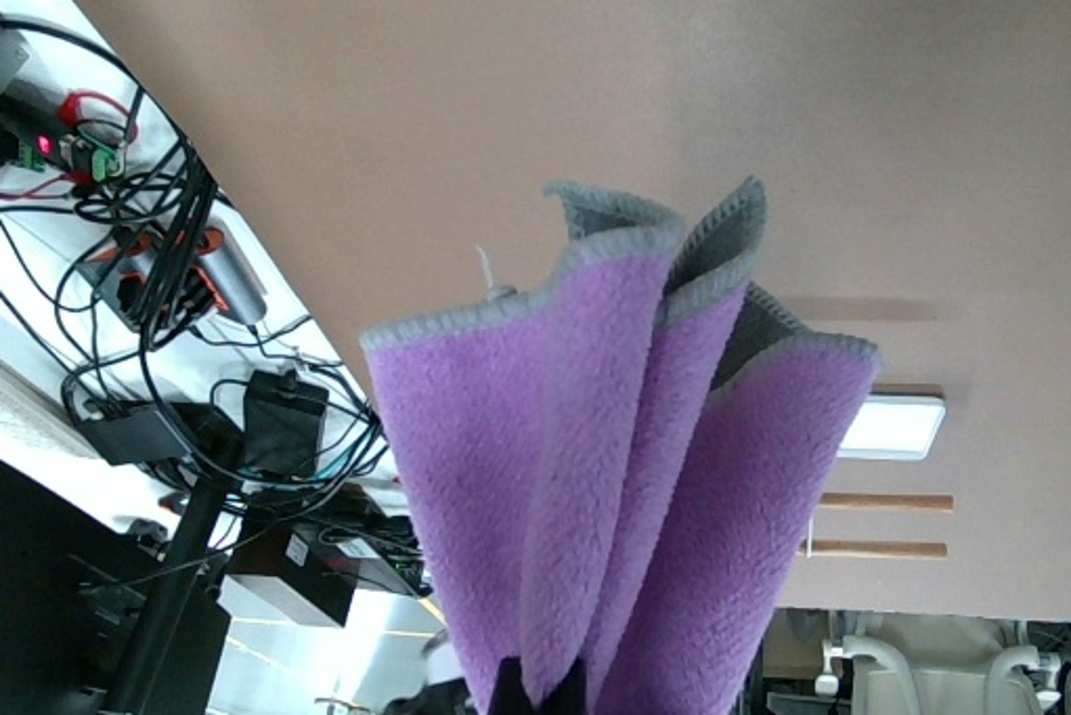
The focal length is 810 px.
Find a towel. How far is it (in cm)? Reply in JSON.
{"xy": [615, 435], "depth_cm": 13.9}
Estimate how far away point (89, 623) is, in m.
0.921
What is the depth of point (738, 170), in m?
0.547
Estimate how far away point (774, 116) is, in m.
0.506
